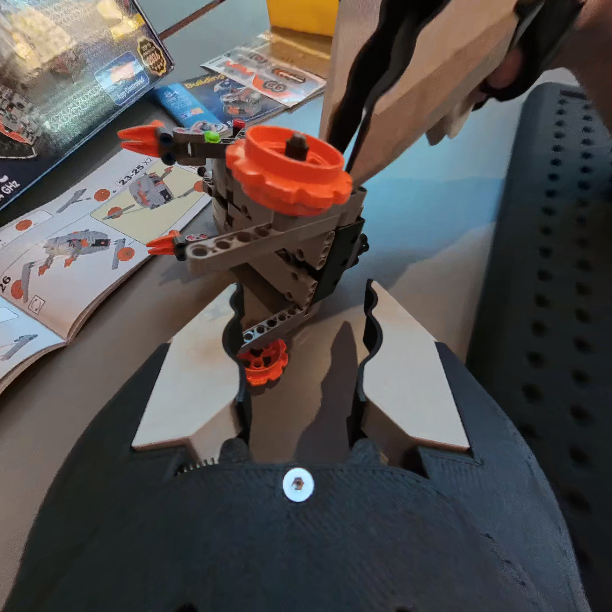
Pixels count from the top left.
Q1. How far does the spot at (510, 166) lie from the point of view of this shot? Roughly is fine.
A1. 25cm.

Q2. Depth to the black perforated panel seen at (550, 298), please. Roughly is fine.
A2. 17cm.

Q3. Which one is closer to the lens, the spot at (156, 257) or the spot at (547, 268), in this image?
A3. The spot at (547, 268).

